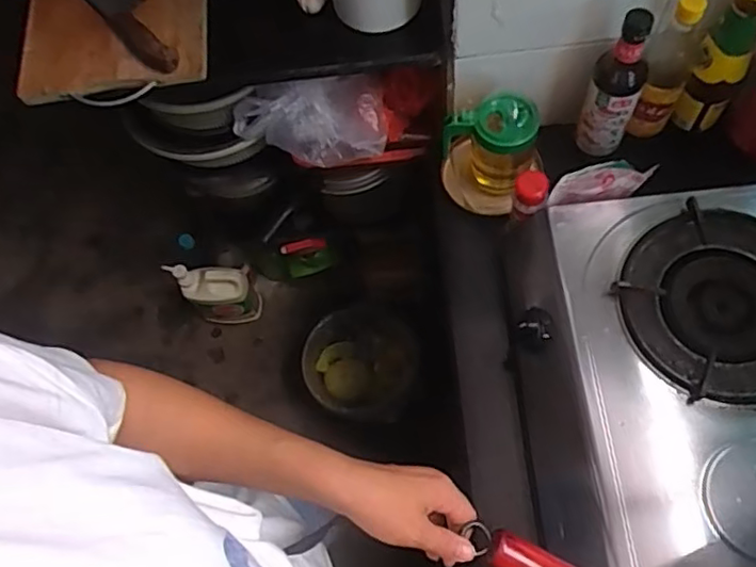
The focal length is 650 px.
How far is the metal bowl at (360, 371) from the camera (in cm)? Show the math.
Opposite edges: (300, 363), (420, 363)
Physical size ≈ 26.6 cm
Size in pixels = 420 − 300 = 120 px
Depth = focal length × physical size ÷ size in pixels = 650 × 26.6 ÷ 120 = 144.1 cm
